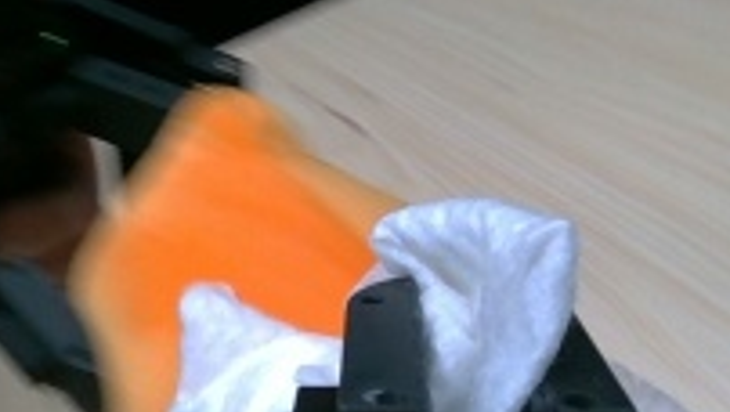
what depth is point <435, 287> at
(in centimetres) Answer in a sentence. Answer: From where the picture was taken, point <435, 287> is about 9.8 cm away.
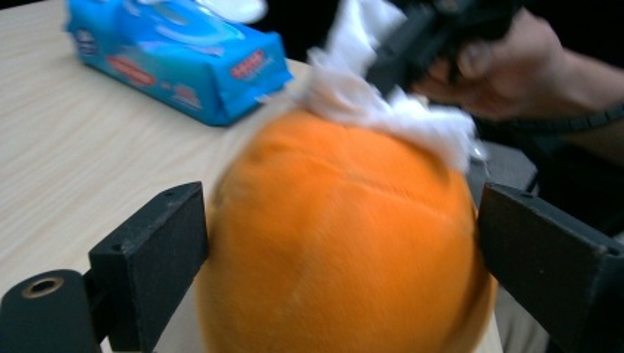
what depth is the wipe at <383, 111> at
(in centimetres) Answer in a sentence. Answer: From where the picture was taken, the wipe at <383, 111> is about 9.9 cm away.
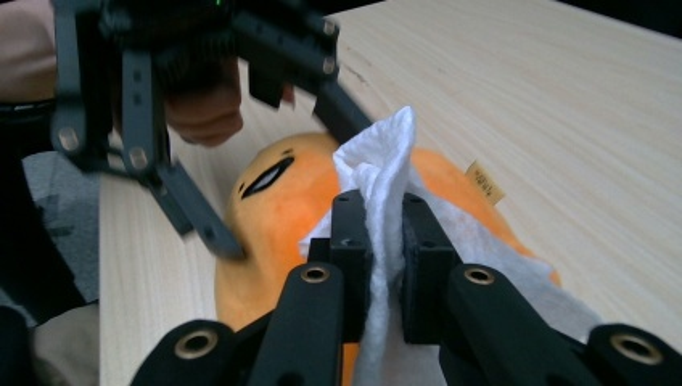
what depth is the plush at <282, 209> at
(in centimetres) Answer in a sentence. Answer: From where the picture was taken, the plush at <282, 209> is about 11.6 cm away.
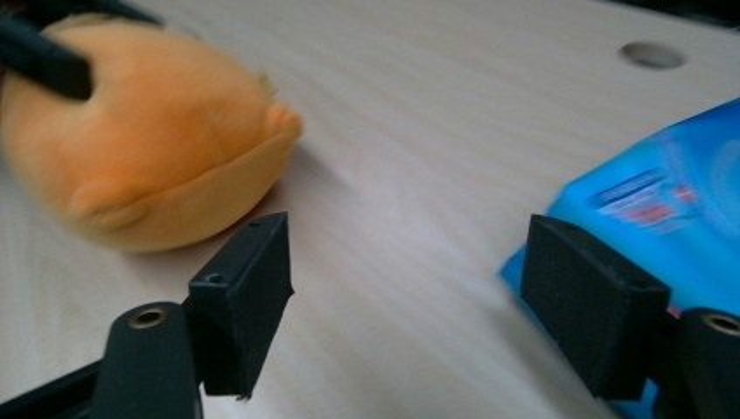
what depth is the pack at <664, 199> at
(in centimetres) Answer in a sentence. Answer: From where the picture was taken, the pack at <664, 199> is about 13.9 cm away.
